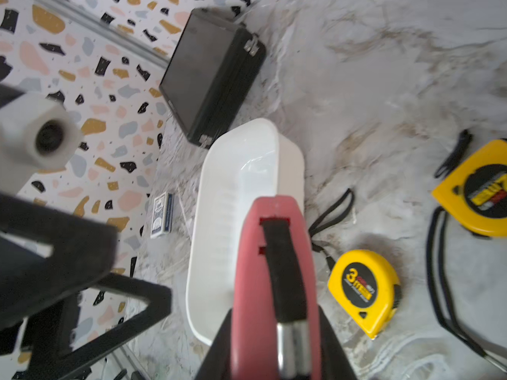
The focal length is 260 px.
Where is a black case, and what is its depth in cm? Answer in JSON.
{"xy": [219, 55], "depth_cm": 43.2}
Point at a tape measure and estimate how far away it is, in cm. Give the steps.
Location: (363, 283)
Endpoints: (344, 309), (392, 266)
Size in pixels = sqrt((392 - 344)^2 + (309 - 266)^2) = 64 px
Actual size ≈ 5.5 cm
Depth = focal length * actual size / size in pixels = 260 * 5.5 / 64 = 22.3 cm
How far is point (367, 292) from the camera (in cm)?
21.5
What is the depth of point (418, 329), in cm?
20.6
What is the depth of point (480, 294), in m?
0.18
